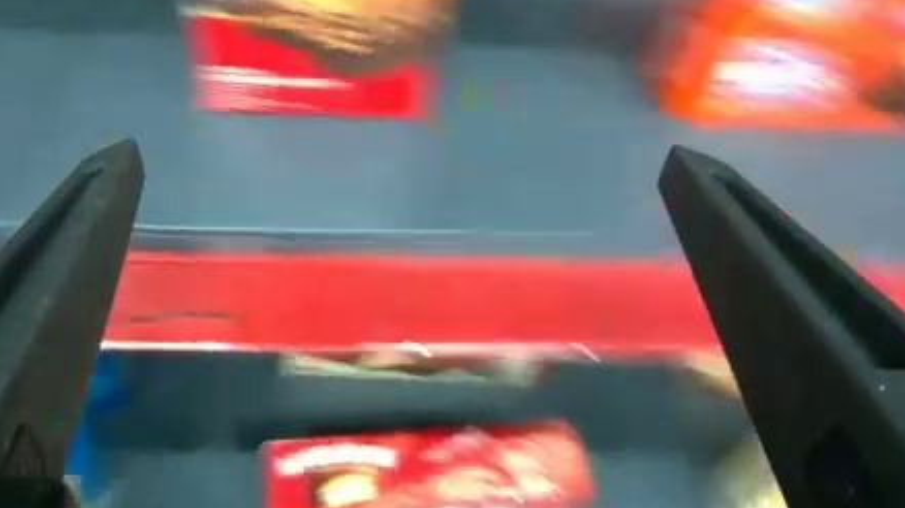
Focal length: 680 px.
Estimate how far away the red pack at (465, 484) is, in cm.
53.6
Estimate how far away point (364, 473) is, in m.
0.525
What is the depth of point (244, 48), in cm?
27.4
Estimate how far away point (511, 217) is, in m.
0.269
